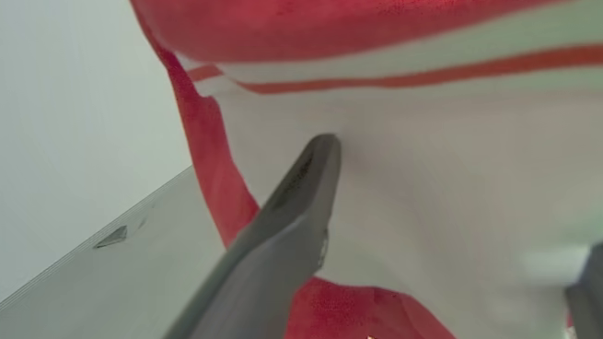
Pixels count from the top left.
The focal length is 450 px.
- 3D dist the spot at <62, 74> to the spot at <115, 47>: 3 in
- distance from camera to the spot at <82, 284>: 33 in
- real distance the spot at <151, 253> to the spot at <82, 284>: 4 in
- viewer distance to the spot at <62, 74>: 27 in
